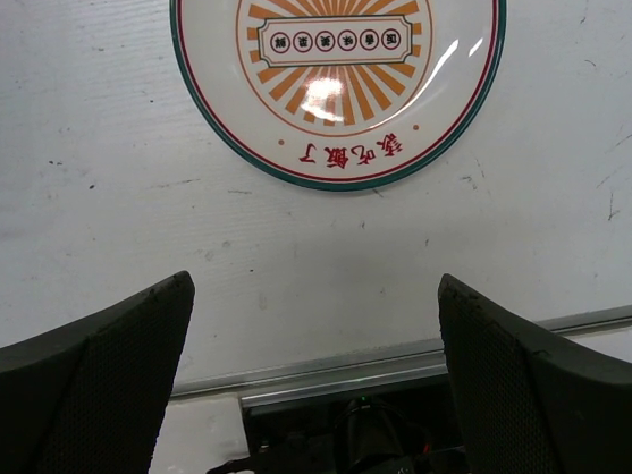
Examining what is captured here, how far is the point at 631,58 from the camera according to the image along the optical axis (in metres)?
0.303

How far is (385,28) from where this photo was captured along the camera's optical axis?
0.278m

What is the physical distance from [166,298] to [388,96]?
215 mm

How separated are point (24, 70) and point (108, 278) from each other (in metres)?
0.146

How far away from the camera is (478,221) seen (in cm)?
33.3

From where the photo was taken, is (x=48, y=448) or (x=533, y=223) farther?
(x=533, y=223)

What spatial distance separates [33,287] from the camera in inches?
12.85

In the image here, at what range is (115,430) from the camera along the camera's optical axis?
9.9cm

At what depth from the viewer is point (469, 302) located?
0.380ft

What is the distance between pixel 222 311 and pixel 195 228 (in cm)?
6.8

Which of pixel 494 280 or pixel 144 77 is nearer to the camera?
pixel 144 77

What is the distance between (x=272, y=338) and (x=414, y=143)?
18.3cm

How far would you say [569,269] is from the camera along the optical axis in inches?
13.75

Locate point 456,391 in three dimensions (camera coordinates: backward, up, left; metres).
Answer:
(-0.124, -0.044, -0.040)

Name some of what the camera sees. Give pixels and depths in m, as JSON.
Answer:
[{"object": "sunburst plate", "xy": [335, 58], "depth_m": 0.282}]

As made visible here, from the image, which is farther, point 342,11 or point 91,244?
point 91,244

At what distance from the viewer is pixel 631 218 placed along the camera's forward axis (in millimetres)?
340

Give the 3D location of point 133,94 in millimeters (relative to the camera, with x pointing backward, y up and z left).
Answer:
(-292, 93, 119)
